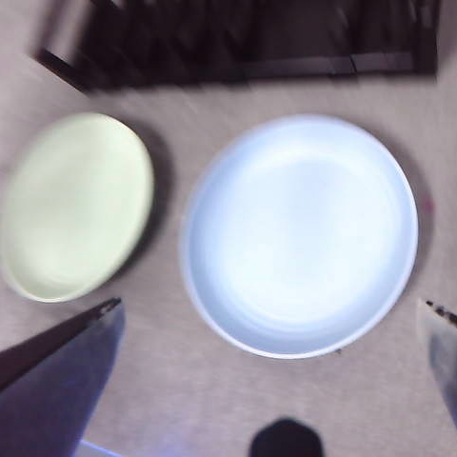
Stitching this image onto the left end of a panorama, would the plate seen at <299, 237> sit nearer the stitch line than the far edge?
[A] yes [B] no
[A] yes
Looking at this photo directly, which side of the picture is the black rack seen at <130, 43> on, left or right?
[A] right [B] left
[B] left
